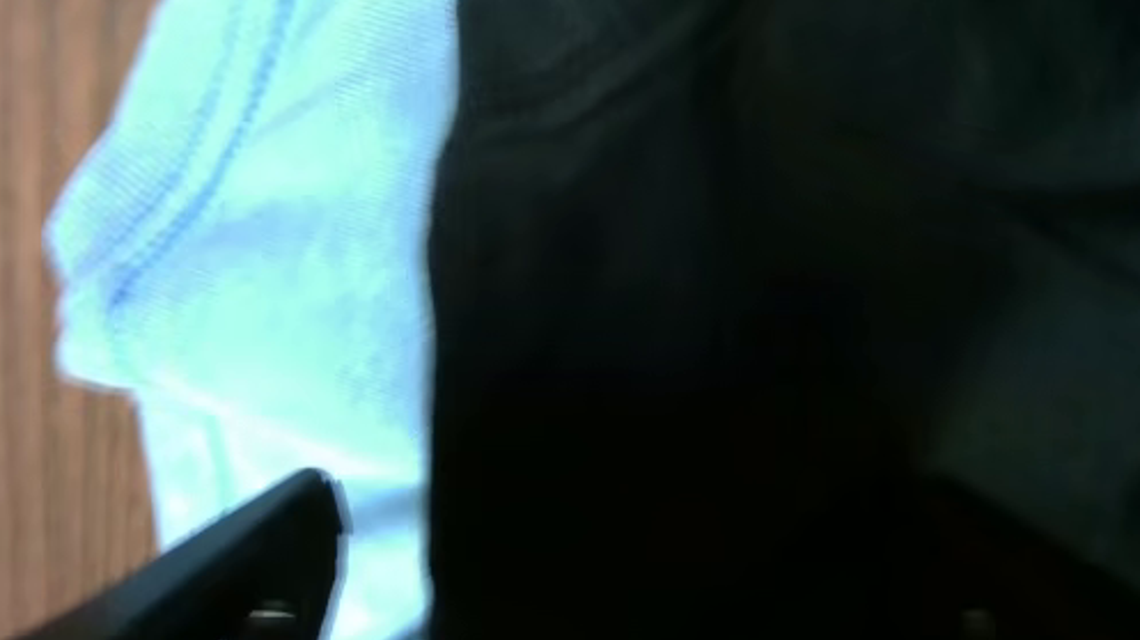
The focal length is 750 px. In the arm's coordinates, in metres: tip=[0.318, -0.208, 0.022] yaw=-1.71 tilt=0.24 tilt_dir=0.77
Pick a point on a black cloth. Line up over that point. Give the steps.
Black cloth: pixel (900, 182)
Going straight down, the gripper lands at: (649, 420)
Error right in the picture ≈ 0.034 m
Error up in the picture ≈ 0.039 m
Picture right, in the arm's axes = (cos(yaw), sin(yaw)) = (cos(-1.71), sin(-1.71)) = (-0.139, -0.990)
Picture up, in the arm's axes = (-sin(yaw), cos(yaw)) = (0.990, -0.139)
Move = error right × picture right + error up × picture up = 0.034 × (-0.139, -0.990) + 0.039 × (0.990, -0.139) = (0.034, -0.039) m
Target = tip + move = (0.318, -0.208) + (0.034, -0.039) = (0.352, -0.247) m
Distance to move = √(0.034² + (-0.039)²) = 0.052 m
Lined up before the move (within 0.02 m)? 0.052 ≥ 0.02, so no
